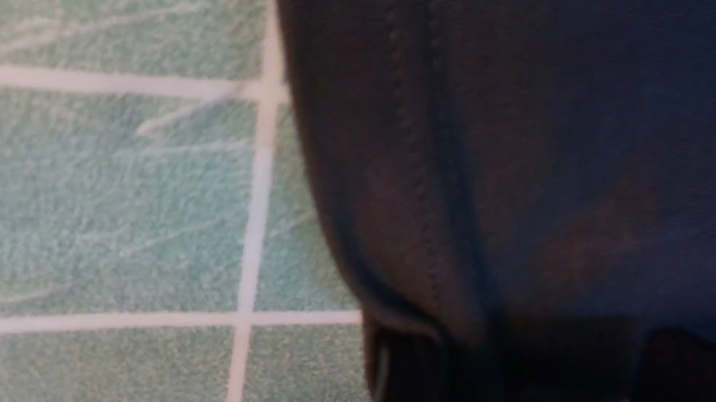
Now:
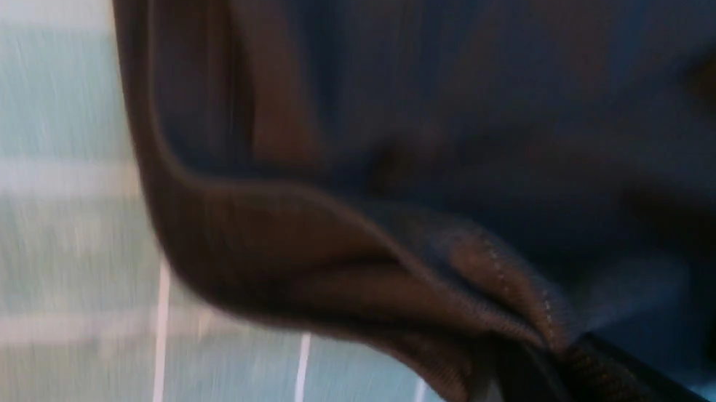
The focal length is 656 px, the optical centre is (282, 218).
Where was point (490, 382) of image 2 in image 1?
on the gripper
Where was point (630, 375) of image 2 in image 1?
on the gripper
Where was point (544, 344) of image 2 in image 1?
on the gripper
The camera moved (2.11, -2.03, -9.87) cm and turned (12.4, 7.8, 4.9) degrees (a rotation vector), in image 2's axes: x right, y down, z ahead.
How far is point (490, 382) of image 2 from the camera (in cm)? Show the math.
Same point in image 1: it moves with the camera, so can't triangulate
Depth ≈ 10.9 cm
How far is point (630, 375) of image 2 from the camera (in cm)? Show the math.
Same point in image 1: it moves with the camera, so can't triangulate
Depth ≈ 9.5 cm
